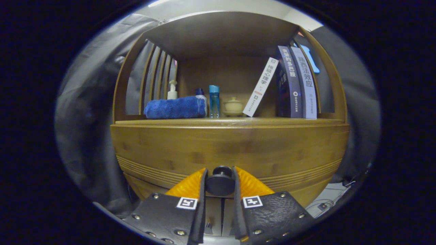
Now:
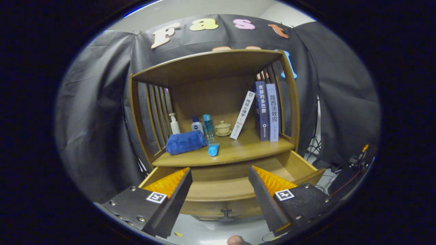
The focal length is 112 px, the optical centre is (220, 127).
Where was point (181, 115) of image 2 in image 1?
[185, 89]
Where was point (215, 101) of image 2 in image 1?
[228, 77]
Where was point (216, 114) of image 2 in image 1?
[227, 91]
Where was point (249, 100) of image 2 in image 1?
[271, 66]
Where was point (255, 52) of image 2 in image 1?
[273, 18]
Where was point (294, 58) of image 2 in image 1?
[313, 54]
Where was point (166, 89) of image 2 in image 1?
[174, 60]
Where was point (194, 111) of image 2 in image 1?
[201, 86]
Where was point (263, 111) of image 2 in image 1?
[292, 74]
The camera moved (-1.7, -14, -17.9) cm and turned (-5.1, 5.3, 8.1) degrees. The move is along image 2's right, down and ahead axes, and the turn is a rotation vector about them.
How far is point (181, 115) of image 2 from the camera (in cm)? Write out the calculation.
Match in image 1: (185, 89)
Lens distortion: too large to triangulate
Depth ≈ 65.1 cm
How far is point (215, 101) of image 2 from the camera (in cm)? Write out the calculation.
Match in image 1: (228, 77)
Lens distortion: too large to triangulate
Depth ≈ 63.7 cm
